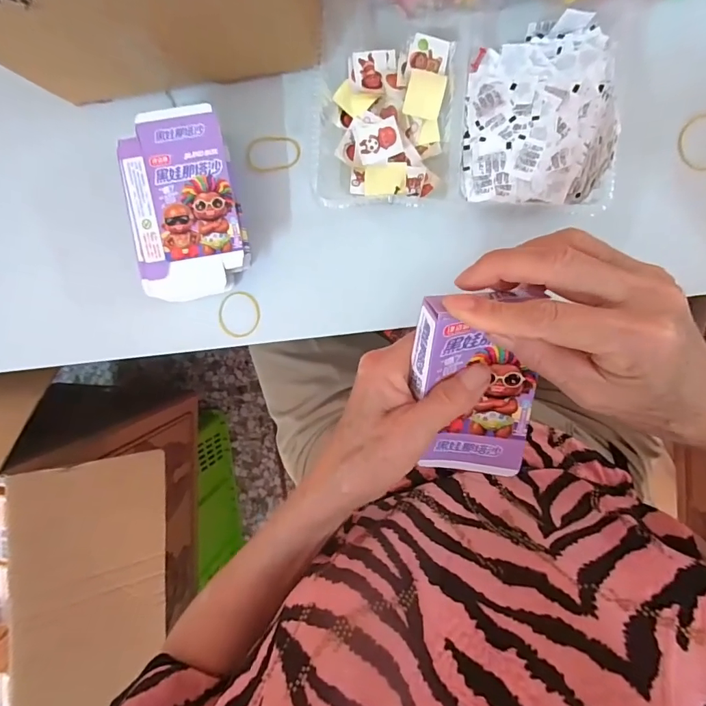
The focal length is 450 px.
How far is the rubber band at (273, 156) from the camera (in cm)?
42.3
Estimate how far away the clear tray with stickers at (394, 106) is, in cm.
38.7
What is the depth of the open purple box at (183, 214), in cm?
40.1
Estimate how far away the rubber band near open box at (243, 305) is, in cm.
43.4
